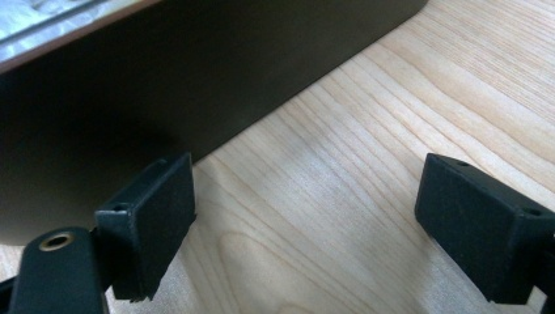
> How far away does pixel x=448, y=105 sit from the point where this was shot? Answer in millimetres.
123
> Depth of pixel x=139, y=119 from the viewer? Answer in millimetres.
76
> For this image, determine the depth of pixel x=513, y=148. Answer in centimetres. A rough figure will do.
11
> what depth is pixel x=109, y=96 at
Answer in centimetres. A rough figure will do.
6
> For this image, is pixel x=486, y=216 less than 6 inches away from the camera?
Yep
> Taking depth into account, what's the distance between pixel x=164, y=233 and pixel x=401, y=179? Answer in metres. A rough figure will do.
0.08
